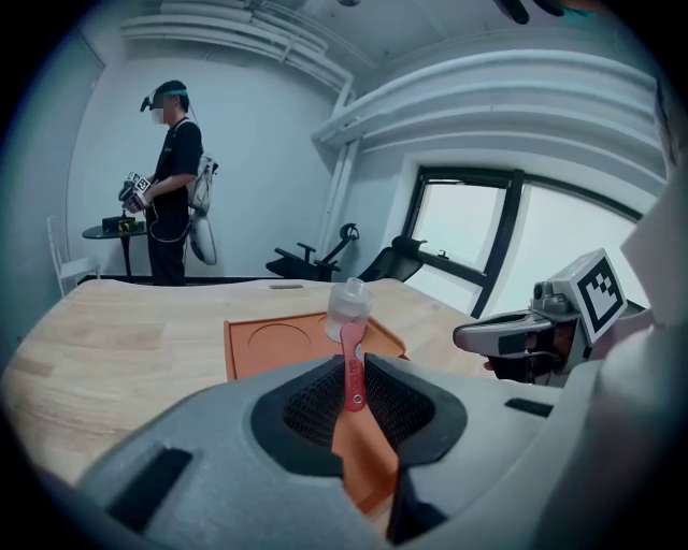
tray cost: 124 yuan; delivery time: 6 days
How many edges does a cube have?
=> 12 edges
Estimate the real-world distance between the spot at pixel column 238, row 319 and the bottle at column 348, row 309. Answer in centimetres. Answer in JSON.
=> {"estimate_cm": 26}
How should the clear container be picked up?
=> Gently by its sides, keeping it upright.
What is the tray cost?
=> 124 yuan
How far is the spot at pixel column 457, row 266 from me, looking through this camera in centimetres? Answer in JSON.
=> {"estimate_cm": 119}
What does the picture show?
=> A gripper holds a red-handled tool over a wooden table with an orange tray and a clear container, while a person in dark clothes and a headset stands in the background.
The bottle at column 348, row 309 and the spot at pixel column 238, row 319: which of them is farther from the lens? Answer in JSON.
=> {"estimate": "spot at pixel column 238, row 319"}
